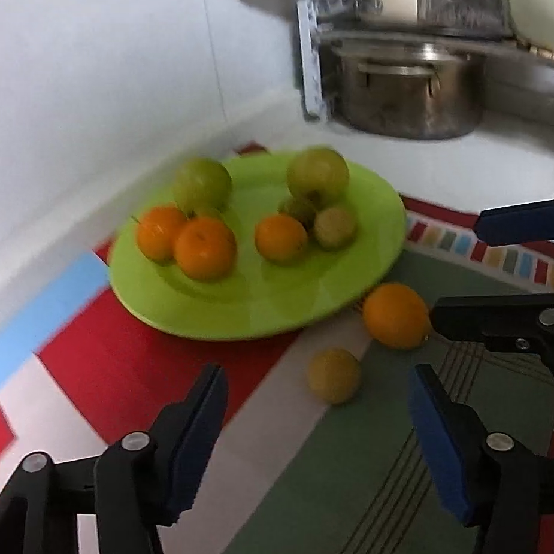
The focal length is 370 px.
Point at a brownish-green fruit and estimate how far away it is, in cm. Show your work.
Position in the image: (336, 224)
Edge pixels: (313, 228), (357, 228)
Span in the image = 357 - 313 = 44 px
Physical span ≈ 2.9 cm
Depth = focal length · physical span / span in the image = 370 · 2.9 / 44 = 24.4 cm
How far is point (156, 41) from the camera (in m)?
0.259
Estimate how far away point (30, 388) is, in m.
0.182
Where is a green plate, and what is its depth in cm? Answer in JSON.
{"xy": [262, 297], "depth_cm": 22.0}
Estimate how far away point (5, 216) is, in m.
0.201
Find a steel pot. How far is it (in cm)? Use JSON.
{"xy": [415, 92], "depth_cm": 35.5}
